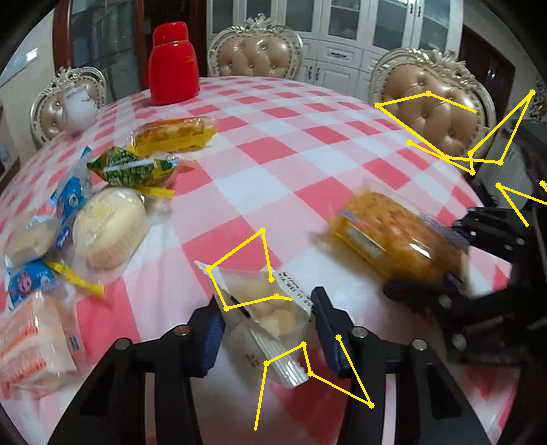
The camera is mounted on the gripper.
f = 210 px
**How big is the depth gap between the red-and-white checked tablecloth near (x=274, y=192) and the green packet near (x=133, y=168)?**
5.4 cm.

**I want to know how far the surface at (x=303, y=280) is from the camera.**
13.9 cm.

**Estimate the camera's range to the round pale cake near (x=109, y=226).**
12.0 cm.

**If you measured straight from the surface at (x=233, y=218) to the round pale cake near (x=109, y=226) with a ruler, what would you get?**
10.1 cm.

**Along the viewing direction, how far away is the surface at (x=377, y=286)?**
13.7 cm.

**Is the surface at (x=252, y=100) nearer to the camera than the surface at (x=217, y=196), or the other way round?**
The surface at (x=217, y=196).

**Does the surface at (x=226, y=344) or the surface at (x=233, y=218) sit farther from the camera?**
The surface at (x=233, y=218).

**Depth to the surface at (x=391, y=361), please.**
6.0 cm.

